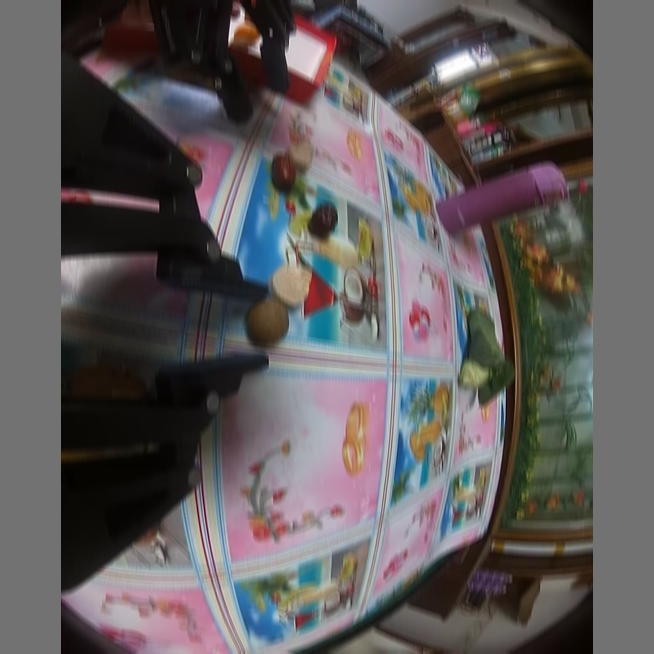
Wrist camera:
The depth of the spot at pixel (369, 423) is 0.177 m.
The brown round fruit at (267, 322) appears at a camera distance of 0.119 m.
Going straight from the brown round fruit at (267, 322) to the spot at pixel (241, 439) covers 0.063 m.
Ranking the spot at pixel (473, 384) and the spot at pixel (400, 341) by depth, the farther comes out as the spot at pixel (473, 384).
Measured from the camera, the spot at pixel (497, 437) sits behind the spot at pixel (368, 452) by 0.154 m.
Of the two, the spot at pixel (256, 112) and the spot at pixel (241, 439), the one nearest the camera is the spot at pixel (241, 439).
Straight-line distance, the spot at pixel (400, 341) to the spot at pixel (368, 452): 0.098 m.
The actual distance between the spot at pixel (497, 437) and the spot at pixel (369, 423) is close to 0.328 m.
